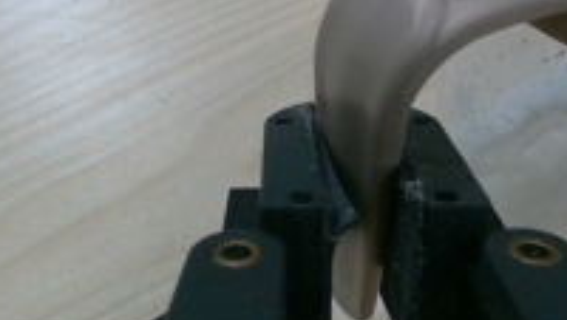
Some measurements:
From where the picture was taken, point (508, 270) is about 68 millimetres away.
The camera's distance to point (43, 32) is greater than its distance to point (508, 140) by 53 millimetres.
The distance between the lens and point (242, 117) is 180 millimetres.
The 3D distance between point (111, 227) and point (508, 270) comes to 115 millimetres.
The depth of point (293, 4) is 211 millimetres.
Relative to point (452, 21), point (111, 227) is further back by 83 millimetres.
The vector from point (43, 32) to point (242, 117) has a length of 88 millimetres.
Straight-line distance, point (452, 21) to point (293, 4): 139 millimetres.
